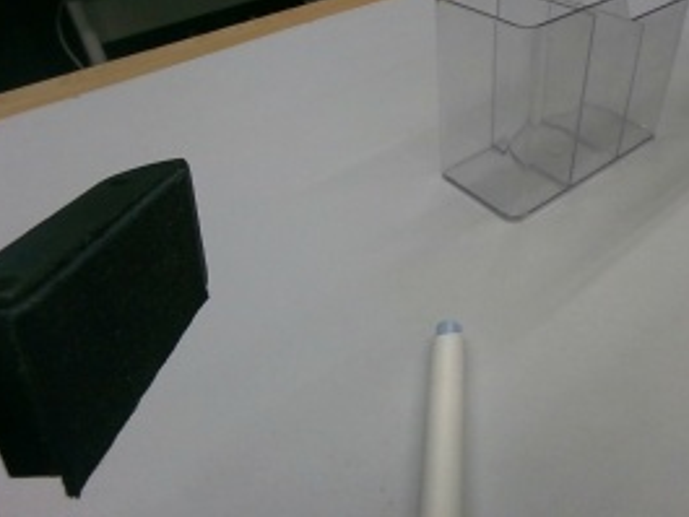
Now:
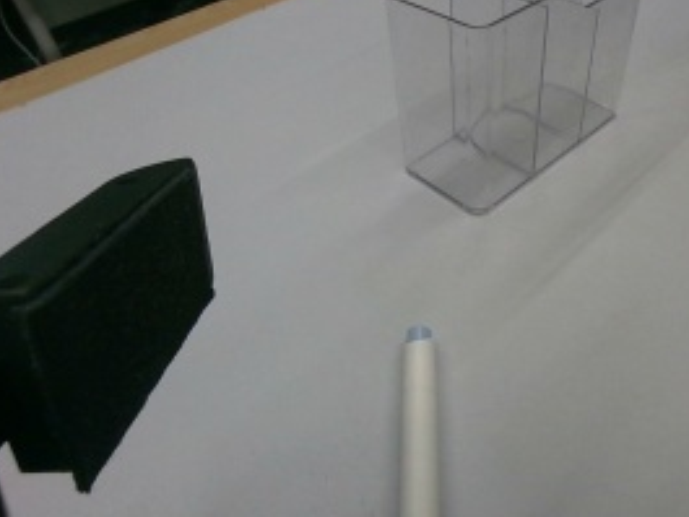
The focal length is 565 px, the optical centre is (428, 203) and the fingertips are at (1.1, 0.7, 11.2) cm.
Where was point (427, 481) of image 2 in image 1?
[452, 470]
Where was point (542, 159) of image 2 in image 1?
[579, 173]
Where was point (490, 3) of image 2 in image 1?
[536, 9]
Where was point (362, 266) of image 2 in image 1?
[394, 264]
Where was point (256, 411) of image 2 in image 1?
[275, 400]
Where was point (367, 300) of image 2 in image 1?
[398, 296]
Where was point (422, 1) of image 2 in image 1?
[470, 2]
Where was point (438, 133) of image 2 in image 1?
[476, 142]
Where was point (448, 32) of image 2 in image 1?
[493, 39]
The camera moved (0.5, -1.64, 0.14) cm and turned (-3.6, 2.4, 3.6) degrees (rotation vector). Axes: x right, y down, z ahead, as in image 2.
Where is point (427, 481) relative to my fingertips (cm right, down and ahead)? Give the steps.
Match in image 1: (452, 470)
Lens distortion: small
Corrected for the turn = (452, 470) rotated by (3.6, -2.4, -3.6) degrees = (443, 426)
Disparity in y = 426 − 481 = -55 px
Pixels from centre = 426 − 203 = 223 px
Depth = (focal length × move down − pixels from centre × move ahead) / disparity = (565 × (-1.64) − 223 × 0.14) / (-55) = (-926.6 − 31.22) / (-55) = -957.82 / (-55) = 17.4 cm
Right of the camera = (x − centre x) × depth / focal length = (427 − 428) × 17.4 / 565 = 0.0 cm
Down from the camera = (y − centre y) × depth / focal length = (481 − 203) × 17.4 / 565 = 8.6 cm
Offset = (right, down, depth) − fingertips = (0.0, 8.6, 17.4) − (1.1, 0.7, 11.2) = (-1.1, 7.9, 6.2) cm
If I closed now, would that point be between the fingertips? no
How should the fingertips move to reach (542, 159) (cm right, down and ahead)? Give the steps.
Match in image 1: (579, 173)
Lens distortion: small
Corrected for the turn = (579, 173) rotated by (3.6, -2.4, -3.6) degrees = (551, 129)
Disparity in y = 129 − 159 = -30 px
Pixels from centre = 129 − 203 = -74 px
Depth = (focal length × move down − pixels from centre × move ahead) / disparity = (565 × (-1.64) − (-74) × 0.14) / (-30) = (-926.6 − (-10.36)) / (-30) = -916.24 / (-30) = 30.5 cm
Right of the camera = (x − centre x) × depth / focal length = (542 − 428) × 30.5 / 565 = 6.2 cm
Down from the camera = (y − centre y) × depth / focal length = (159 − 203) × 30.5 / 565 = -2.4 cm
Offset = (right, down, depth) − fingertips = (6.2, -2.4, 30.5) − (1.1, 0.7, 11.2) = (5.1, -3.1, 19.3) cm
If I closed now, would that point be between the fingertips? no
